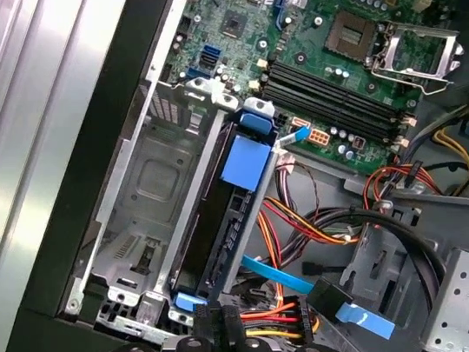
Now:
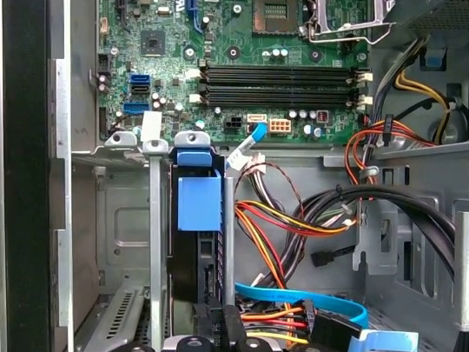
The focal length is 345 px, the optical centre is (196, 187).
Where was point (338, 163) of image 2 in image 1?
[356, 190]
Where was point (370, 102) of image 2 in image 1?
[405, 144]
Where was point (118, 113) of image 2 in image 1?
[182, 74]
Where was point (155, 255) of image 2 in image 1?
[193, 193]
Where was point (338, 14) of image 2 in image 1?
[404, 58]
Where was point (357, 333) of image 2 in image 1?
[350, 300]
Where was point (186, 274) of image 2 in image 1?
[212, 218]
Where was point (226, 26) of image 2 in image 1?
[302, 32]
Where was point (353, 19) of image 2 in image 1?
[415, 67]
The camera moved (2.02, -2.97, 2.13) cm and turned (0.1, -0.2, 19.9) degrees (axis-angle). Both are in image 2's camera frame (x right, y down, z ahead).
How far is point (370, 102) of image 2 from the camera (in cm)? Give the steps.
In image 1: (405, 144)
Lens distortion: small
Corrected for the turn = (405, 144) rotated by (-0.1, 0.2, -19.9) degrees = (379, 76)
Parallax in y = 76 - 102 = -26 px
Pixels from centre = 76 - 187 = -111 px
Depth = (focal length * move down - pixels from centre * move ahead) / parallax = (345 * (-2.97) - (-111) * 2.13) / (-26) = (-1024.65 - (-236.43)) / (-26) = -788.22 / (-26) = 30.3 cm
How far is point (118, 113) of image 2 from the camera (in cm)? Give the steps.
In image 1: (182, 74)
Lens distortion: small
Corrected for the turn = (182, 74) rotated by (-0.1, 0.2, -19.9) degrees = (146, 86)
Parallax in x = 146 - 118 = 28 px
Pixels from centre = 146 - 196 = -50 px
Depth = (focal length * move right - pixels from centre * move ahead) / parallax = (345 * 2.02 - (-50) * 2.13) / 28 = (696.9 - (-106.5)) / 28 = 803.4 / 28 = 28.7 cm
